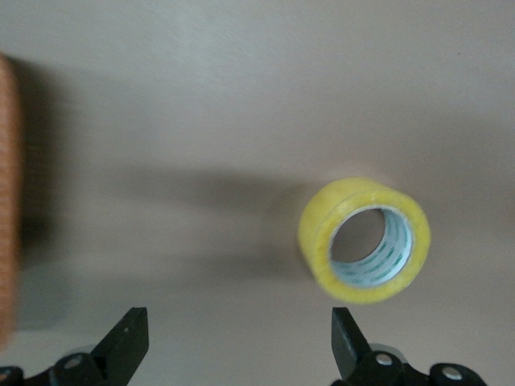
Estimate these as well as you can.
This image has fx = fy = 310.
(1) Gripper needs to go left or right to reach the tape located at (364, 240)?
Solution: right
(2) How far ahead along the tool axis is the tape located at (364, 240) from the TCP, in centimeters? Round it. Just the number.
Solution: 16
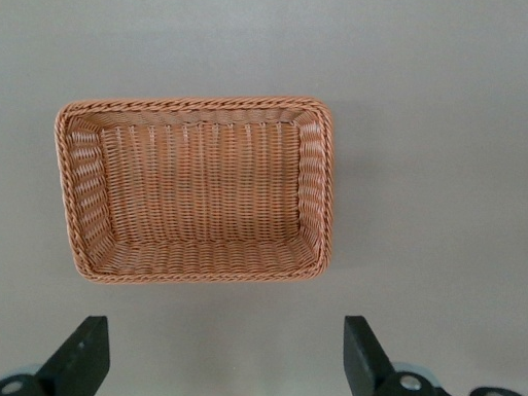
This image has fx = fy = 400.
(3) Gripper needs to go left or right to reach the brown basket located at (192, 105)?
Solution: left
(4) How far ahead along the tool axis is the brown basket located at (192, 105) from the TCP, in centimeters? Round it. Just the number.
Solution: 33
